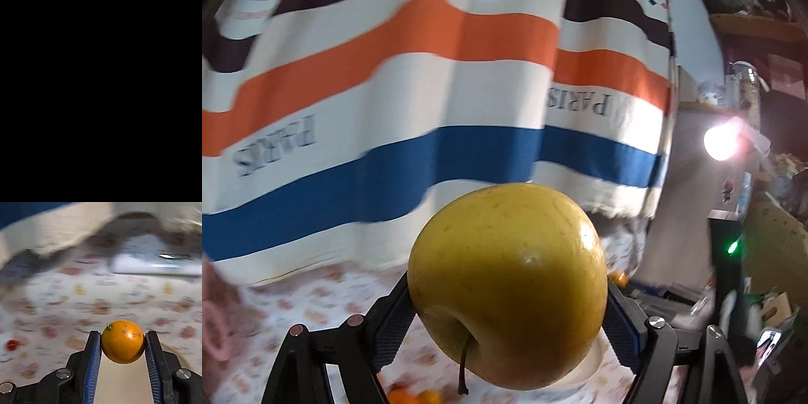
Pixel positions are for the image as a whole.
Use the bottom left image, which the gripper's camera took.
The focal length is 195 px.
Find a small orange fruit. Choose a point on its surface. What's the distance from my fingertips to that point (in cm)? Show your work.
Where the fingertips would meet: pixel (124, 339), depth ~ 12.9 cm
Small orange fruit: pixel (122, 342), depth ~ 11.0 cm
Ahead = object depth - fingertip depth = 11.0 - 12.9 = -1.9 cm
Right of the fingertips ~ -0.2 cm
Down from the fingertips ~ -0.4 cm
Straight-line distance = sqrt(ahead**2 + right**2 + down**2) = sqrt((-1.9)**2 + (-0.2)**2 + (-0.4)**2) = 2.0 cm
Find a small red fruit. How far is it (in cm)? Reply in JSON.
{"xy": [12, 344], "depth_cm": 34.3}
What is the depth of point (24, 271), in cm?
32.1
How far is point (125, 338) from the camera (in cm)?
11.0
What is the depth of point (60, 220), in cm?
19.6
